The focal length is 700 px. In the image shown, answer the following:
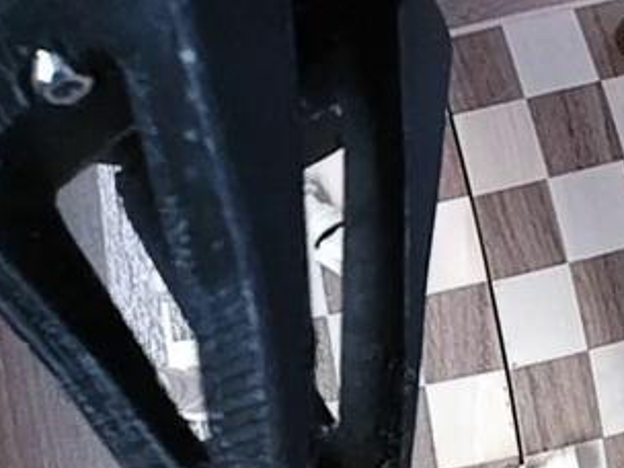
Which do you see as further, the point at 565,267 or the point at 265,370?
the point at 565,267

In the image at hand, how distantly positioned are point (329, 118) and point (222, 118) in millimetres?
42

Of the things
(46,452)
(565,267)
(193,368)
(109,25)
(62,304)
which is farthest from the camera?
(46,452)

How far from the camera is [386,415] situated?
0.307 ft

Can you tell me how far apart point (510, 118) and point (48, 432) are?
0.763ft

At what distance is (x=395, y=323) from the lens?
0.307 feet

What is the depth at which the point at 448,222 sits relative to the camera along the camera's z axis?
0.242 metres

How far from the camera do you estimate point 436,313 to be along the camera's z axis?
237 mm

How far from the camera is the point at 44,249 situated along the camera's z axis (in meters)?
0.089

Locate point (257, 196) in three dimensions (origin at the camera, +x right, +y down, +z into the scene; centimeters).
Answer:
(-0.5, -0.4, 6.8)

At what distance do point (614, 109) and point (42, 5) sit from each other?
220mm

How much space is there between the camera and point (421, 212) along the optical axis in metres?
0.098

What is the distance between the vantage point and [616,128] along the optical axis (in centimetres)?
23.5

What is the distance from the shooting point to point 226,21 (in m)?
0.065

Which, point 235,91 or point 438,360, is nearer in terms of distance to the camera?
point 235,91

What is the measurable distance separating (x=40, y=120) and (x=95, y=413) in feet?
0.122

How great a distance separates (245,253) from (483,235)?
7.24 inches

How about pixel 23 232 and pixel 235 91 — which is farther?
pixel 23 232

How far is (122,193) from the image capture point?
130 millimetres

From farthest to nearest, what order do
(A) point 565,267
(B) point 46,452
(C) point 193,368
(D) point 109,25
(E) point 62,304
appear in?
(B) point 46,452, (C) point 193,368, (A) point 565,267, (E) point 62,304, (D) point 109,25

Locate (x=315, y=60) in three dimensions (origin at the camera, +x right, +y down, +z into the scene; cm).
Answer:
(0.1, -2.6, 10.3)

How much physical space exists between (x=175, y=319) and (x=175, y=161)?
199 mm

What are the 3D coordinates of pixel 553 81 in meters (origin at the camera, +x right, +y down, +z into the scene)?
(0.089, -0.055, 0.242)
